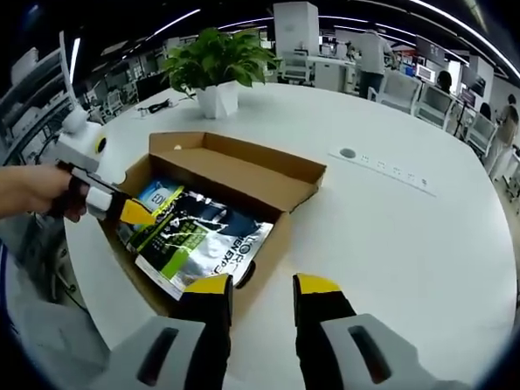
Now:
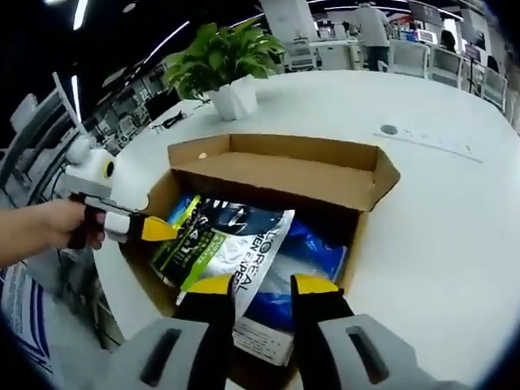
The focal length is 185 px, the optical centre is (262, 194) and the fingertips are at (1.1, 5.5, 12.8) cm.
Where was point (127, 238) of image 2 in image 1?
[106, 215]
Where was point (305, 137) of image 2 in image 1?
[268, 148]
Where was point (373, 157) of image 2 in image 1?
[318, 174]
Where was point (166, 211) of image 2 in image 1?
[138, 189]
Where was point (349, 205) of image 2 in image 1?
[277, 207]
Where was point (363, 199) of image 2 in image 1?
[289, 203]
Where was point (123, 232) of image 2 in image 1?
[103, 209]
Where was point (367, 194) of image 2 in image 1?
[295, 200]
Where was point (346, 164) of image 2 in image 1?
[296, 176]
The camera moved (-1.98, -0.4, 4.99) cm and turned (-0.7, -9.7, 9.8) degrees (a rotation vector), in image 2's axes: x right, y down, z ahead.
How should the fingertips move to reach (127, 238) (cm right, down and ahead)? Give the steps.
In image 1: (106, 215)
Lens distortion: too large to triangulate
Estimated depth ≈ 17.5 cm
Right of the camera ≈ -16.4 cm
Down from the camera ≈ 5.3 cm
Offset = (right, down, depth) - fingertips = (-16.4, 5.3, 17.5) - (1.1, 5.5, 12.8) = (-17.5, -0.2, 4.7) cm
Between the fingers? no
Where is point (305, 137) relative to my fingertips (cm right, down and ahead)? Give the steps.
In image 1: (268, 148)
Lens distortion: too large to triangulate
Estimated depth ≈ 28.9 cm
Right of the camera ≈ 7.1 cm
Down from the camera ≈ -9.4 cm
Offset = (right, down, depth) - fingertips = (7.1, -9.4, 28.9) - (1.1, 5.5, 12.8) = (6.0, -14.9, 16.1) cm
Between the fingers? no
